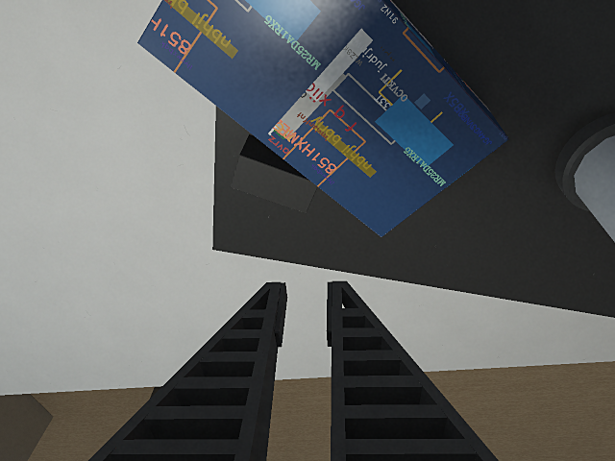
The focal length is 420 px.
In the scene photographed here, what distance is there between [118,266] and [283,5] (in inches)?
14.22

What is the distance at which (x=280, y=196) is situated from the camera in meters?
0.369

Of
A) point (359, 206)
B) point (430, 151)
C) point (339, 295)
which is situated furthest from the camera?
point (359, 206)

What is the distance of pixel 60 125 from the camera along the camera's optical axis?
393mm

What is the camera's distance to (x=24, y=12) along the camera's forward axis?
0.336 meters

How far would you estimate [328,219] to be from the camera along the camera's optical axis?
429mm

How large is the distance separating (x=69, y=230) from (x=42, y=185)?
57 mm

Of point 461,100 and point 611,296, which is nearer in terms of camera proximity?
point 461,100

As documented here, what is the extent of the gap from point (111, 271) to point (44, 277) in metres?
0.088

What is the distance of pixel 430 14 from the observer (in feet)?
1.013

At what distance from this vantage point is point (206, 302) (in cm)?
52.1

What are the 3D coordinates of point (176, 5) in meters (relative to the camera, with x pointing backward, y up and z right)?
(-0.263, 0.139, -0.081)

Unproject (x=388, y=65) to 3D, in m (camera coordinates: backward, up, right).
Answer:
(-0.273, 0.108, 0.053)

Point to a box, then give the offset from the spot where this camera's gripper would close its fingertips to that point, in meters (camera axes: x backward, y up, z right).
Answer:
[333, 94], offset (-0.161, 0.111, 0.018)

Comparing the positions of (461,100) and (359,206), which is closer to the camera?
(461,100)

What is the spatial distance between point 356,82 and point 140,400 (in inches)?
89.09

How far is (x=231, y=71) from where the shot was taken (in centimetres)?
28.5

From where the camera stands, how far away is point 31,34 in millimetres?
346
